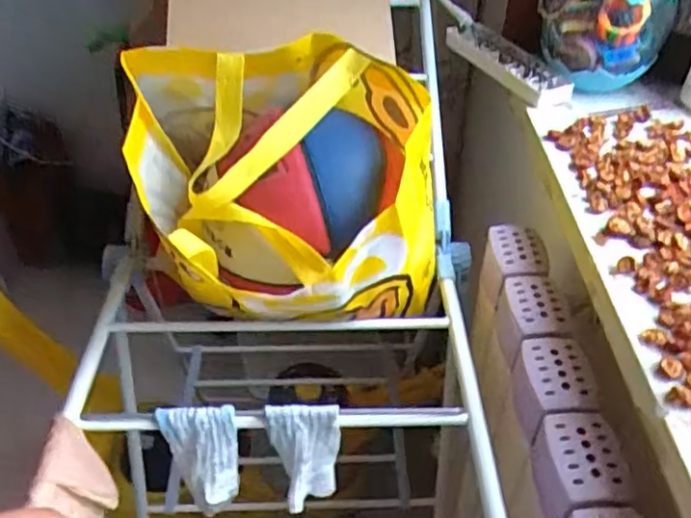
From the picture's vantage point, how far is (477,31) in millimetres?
863

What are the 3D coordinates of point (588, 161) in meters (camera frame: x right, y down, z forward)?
(0.249, -0.100, 0.659)

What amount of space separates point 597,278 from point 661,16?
37.7 cm

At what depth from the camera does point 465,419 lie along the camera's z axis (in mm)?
564

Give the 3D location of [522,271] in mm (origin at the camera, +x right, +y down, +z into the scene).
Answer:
(176, 13, 638)

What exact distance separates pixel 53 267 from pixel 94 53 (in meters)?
0.618

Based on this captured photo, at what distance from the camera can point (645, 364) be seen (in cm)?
47.5

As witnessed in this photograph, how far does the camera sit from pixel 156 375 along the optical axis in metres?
1.043

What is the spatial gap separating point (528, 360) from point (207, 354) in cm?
61.3

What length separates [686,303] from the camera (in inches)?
20.12

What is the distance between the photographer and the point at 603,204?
609mm

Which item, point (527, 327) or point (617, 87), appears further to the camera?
point (617, 87)

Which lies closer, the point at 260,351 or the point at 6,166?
the point at 260,351

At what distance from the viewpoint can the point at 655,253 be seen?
1.814 feet

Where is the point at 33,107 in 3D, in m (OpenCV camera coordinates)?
(-0.686, -0.333, 1.411)

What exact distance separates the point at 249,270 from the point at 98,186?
99.4 centimetres

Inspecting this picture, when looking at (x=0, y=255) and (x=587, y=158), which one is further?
(x=0, y=255)

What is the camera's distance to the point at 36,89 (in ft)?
4.510

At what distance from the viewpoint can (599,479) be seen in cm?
47.5

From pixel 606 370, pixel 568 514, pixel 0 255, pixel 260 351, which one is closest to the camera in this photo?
pixel 568 514

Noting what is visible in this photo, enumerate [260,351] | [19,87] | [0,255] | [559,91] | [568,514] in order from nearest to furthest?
[568,514], [559,91], [260,351], [19,87], [0,255]

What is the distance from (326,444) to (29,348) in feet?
1.916

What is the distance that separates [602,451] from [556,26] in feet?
1.642
